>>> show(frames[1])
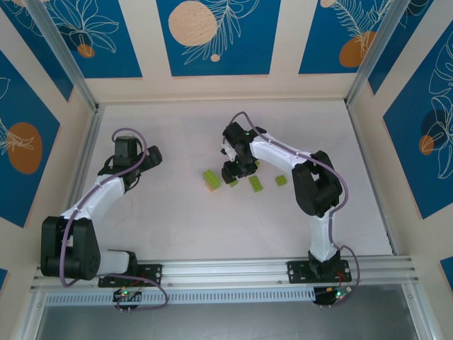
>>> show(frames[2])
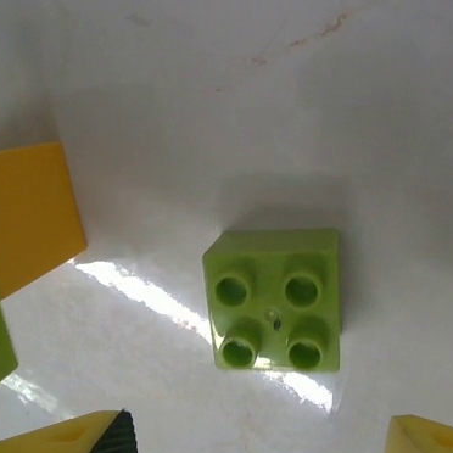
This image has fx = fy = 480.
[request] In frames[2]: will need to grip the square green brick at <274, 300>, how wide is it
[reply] I'd estimate 1.2 inches.
